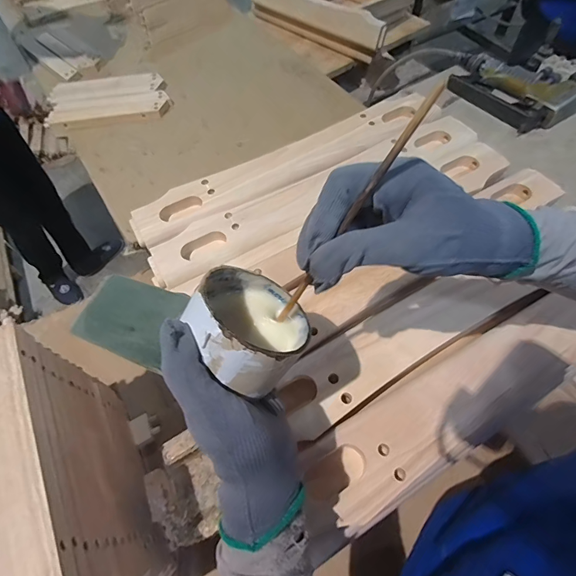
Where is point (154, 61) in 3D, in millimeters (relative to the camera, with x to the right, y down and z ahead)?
(-412, -699, 1103)

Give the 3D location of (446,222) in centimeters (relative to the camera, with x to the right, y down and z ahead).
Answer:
(8.6, -3.6, 19.7)

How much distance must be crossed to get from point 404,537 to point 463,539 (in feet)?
0.850

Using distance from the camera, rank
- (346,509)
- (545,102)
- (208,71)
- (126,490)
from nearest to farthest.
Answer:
1. (346,509)
2. (126,490)
3. (545,102)
4. (208,71)

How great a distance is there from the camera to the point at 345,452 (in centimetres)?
33.9

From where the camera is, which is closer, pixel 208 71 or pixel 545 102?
pixel 545 102

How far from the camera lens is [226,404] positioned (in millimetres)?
209

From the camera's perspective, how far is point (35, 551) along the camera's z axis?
0.289 meters

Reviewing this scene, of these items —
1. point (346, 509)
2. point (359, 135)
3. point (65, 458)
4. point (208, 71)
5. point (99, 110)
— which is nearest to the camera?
point (346, 509)

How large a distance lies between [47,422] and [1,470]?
0.054 meters

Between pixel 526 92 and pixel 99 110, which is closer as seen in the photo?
pixel 526 92

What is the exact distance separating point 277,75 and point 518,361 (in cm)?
92.9

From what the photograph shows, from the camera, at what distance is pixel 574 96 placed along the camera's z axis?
623 mm

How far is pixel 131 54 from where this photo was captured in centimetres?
114.9

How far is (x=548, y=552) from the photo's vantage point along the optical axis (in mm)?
221

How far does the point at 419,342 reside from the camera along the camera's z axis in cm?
37.1

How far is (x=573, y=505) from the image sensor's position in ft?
0.767

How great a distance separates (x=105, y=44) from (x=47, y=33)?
0.746 ft

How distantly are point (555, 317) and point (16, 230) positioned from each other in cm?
171.7

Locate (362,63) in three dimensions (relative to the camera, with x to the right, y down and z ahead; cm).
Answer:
(22.6, -68.2, 109.5)

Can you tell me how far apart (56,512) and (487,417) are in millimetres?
390

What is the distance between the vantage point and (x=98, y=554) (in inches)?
13.24
